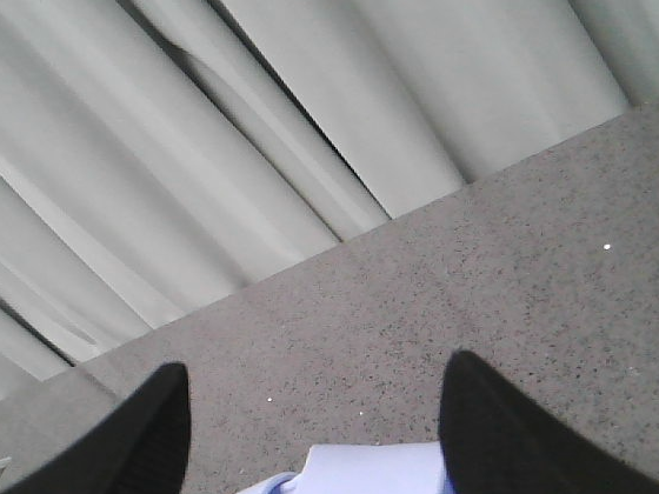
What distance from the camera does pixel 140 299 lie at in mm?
856

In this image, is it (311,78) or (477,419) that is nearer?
(477,419)

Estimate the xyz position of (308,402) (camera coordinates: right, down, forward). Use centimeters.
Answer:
(-1.8, 13.9, 51.6)

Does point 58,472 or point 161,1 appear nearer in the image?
point 58,472

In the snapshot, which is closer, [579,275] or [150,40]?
[579,275]

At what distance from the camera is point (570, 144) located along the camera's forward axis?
564 millimetres

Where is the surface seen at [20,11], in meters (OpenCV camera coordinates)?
(-0.338, -0.258, 0.626)

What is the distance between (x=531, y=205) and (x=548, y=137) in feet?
0.30

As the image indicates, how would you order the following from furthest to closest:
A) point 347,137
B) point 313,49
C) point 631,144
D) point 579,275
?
point 347,137, point 313,49, point 631,144, point 579,275

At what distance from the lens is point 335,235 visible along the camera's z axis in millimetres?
722

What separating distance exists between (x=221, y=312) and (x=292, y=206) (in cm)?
19.3

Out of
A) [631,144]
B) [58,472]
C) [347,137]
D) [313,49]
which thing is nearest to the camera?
[58,472]

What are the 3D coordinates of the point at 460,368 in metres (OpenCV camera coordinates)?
(0.024, 0.022, 0.105)

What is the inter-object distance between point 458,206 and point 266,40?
0.26 m

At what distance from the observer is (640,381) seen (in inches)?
13.31

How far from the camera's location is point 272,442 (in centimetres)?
50.7

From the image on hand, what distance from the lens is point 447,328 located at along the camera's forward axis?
18.67 inches

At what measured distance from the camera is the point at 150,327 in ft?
2.96

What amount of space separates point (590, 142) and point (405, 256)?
7.98 inches

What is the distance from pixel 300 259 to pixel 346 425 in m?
0.31

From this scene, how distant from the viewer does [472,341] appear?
446mm

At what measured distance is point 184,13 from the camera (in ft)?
1.91

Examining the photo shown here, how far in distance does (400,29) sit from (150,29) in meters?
0.28
